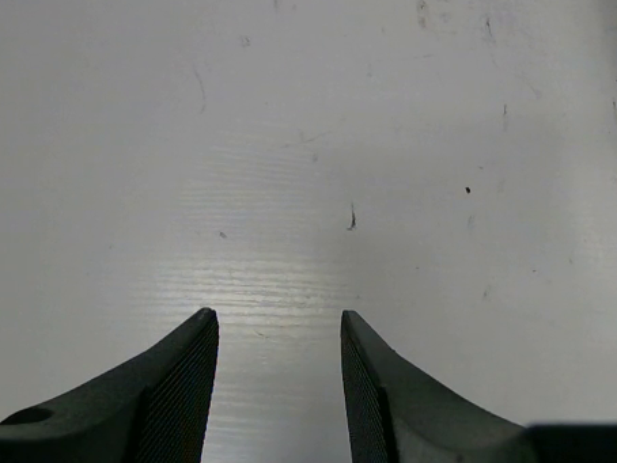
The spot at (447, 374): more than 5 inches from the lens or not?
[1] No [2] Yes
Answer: [2]
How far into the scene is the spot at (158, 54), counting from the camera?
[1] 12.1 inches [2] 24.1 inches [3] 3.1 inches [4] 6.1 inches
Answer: [1]
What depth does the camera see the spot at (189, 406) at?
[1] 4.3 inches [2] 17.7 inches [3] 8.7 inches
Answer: [1]
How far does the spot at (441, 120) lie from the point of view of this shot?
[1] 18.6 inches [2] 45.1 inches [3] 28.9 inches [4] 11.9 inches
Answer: [4]
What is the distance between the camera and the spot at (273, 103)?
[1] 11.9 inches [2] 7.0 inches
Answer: [1]
